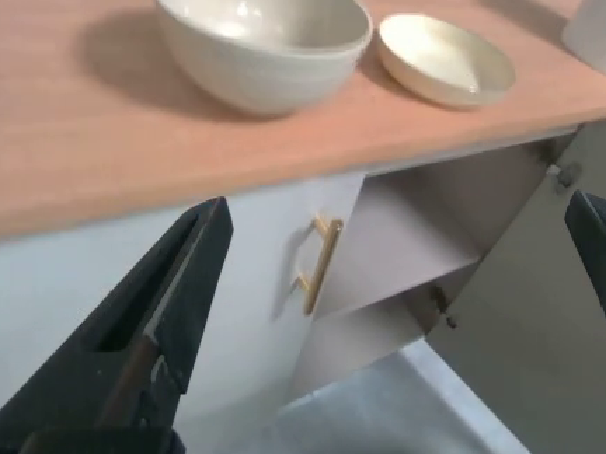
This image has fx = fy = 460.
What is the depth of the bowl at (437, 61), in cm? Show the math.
Real span ≈ 13.5 cm
Opposite edges: (380, 38), (507, 89)
Span in the image = √((507 - 380)² + (89 - 38)²) = 137 px
Depth = focal length × real span / span in the image = 460 × 13.5 / 137 = 45.3 cm
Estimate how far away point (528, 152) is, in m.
0.704
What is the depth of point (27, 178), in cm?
21.8
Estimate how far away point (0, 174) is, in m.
0.214
